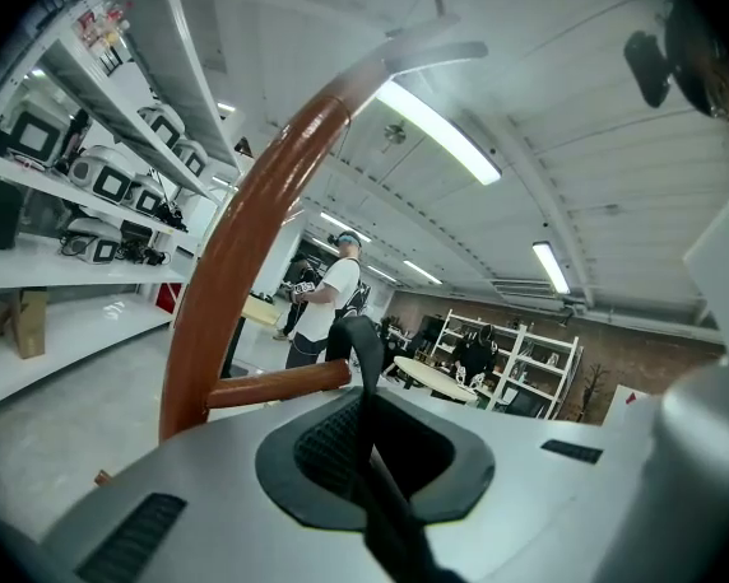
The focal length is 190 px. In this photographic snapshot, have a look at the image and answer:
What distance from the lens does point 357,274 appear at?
1366 millimetres

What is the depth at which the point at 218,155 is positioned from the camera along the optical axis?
54.14 inches

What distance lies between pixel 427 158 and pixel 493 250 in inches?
75.37

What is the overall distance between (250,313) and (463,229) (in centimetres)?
303.7

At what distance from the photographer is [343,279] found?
1.29 metres

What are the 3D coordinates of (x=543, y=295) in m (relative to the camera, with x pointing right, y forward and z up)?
(3.299, 2.788, -0.064)

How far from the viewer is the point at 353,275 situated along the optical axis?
4.404ft

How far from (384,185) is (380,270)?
2386 mm

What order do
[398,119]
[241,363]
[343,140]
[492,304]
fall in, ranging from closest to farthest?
[398,119], [241,363], [343,140], [492,304]

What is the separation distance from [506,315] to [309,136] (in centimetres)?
500.0

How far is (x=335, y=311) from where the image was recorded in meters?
1.39

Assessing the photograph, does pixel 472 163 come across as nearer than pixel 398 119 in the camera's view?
Yes

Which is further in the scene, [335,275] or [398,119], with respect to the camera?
[398,119]

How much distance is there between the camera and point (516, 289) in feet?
10.72

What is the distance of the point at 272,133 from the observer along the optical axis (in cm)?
209.4

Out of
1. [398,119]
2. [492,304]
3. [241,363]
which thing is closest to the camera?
[398,119]

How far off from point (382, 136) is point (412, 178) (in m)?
0.68

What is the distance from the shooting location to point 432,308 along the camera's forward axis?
197.93 inches

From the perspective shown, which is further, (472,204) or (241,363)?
(472,204)

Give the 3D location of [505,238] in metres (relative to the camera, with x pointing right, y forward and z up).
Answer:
(2.046, 2.390, 0.781)

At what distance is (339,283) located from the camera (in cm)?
127.2

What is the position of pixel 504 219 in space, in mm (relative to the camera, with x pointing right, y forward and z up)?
(1779, 2065, 930)

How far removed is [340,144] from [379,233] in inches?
96.67
